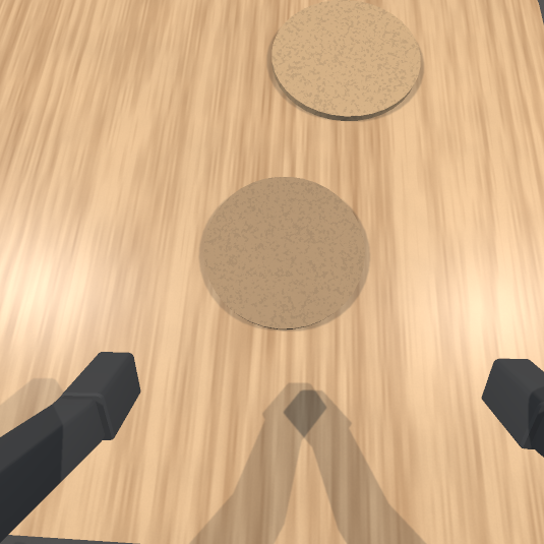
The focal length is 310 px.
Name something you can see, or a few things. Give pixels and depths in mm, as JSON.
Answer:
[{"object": "coaster", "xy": [284, 252], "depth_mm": 165}]

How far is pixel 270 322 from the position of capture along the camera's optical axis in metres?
0.15

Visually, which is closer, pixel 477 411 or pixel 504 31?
pixel 477 411

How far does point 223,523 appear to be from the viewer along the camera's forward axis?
0.14 m

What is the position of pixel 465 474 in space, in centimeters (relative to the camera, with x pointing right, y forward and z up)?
(8.9, 13.9, -9.4)

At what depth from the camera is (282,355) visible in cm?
15.5

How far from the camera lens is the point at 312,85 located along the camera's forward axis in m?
0.19

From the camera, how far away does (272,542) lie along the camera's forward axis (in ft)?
0.44

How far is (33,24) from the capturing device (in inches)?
8.56

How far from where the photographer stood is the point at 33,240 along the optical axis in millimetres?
174

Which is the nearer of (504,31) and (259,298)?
(259,298)

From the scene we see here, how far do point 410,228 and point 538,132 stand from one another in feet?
0.35

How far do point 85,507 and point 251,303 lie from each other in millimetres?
119

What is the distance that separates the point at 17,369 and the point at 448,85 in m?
0.30

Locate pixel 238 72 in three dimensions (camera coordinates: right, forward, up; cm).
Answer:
(-2.2, 20.3, 13.1)

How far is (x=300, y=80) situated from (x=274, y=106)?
0.02 metres

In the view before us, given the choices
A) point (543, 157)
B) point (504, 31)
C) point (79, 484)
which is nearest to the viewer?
point (79, 484)

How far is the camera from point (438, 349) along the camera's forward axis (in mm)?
154
